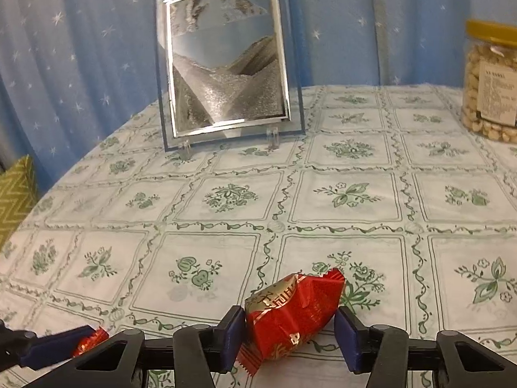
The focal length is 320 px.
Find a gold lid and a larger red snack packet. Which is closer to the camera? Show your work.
Gold lid: at (496, 32), depth ≈ 22.3 cm
Larger red snack packet: at (287, 312), depth ≈ 13.0 cm
Compare the depths: 13.0 < 22.3
Answer: larger red snack packet
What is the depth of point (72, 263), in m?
0.24
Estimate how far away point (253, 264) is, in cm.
20.8
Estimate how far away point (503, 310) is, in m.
0.15
